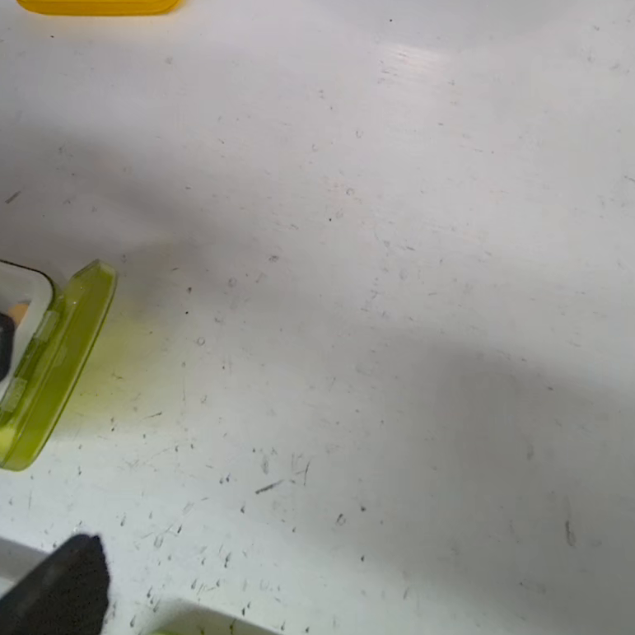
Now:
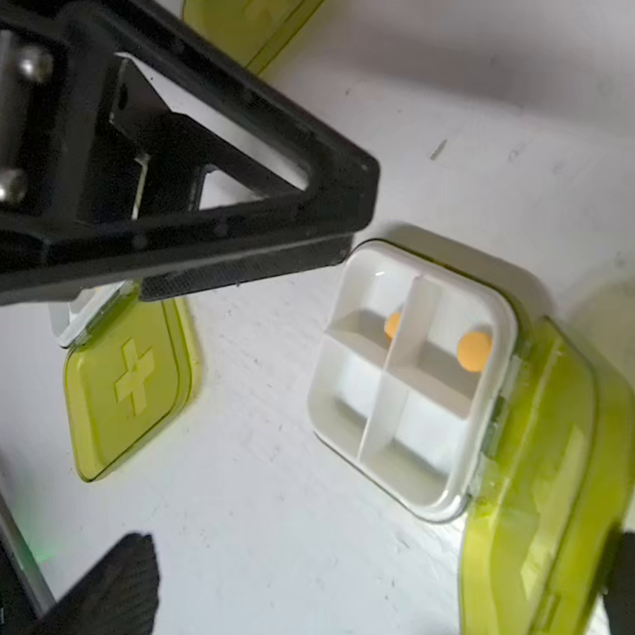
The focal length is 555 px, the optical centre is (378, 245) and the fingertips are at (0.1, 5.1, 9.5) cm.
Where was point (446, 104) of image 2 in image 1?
[21, 171]
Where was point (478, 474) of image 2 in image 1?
[9, 391]
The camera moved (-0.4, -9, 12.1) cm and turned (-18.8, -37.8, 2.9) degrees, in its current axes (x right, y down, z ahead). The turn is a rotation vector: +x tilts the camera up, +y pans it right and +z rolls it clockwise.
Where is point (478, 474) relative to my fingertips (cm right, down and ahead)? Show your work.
Match in image 1: (9, 391)
Lens distortion: small
With the camera's turn undone = (9, 391) rotated by (18.8, 37.8, -2.9) degrees = (427, 198)
Disparity in y = 198 - 474 = -276 px
Pixels from centre = 198 - 245 = -47 px
Depth = (focal length * move down - pixels from centre * move ahead) / disparity = (555 * (-9) - (-47) * 12.1) / (-276) = (-4995 - (-568.7)) / (-276) = -4426.3 / (-276) = 16.0 cm
Right of the camera ~ 2.9 cm
Down from the camera ~ 6.2 cm
Offset = (right, down, depth) - fingertips = (2.9, 6.2, 16.0) - (0.1, 5.1, 9.5) = (2.8, 1.1, 6.5) cm
Would the fingertips close on that exact spot? no
